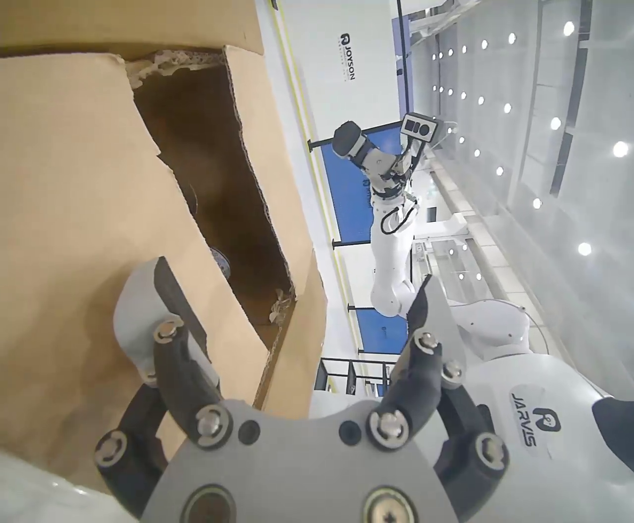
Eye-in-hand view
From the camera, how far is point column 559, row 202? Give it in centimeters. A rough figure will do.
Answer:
368 cm
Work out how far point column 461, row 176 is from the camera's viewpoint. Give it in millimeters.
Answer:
5742 mm
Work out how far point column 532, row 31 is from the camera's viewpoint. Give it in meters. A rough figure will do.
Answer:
3.43 m
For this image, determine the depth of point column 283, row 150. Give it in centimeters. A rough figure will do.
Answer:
25 cm
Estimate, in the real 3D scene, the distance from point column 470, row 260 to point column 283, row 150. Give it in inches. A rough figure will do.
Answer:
258 in
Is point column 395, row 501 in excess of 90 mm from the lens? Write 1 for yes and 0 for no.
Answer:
0
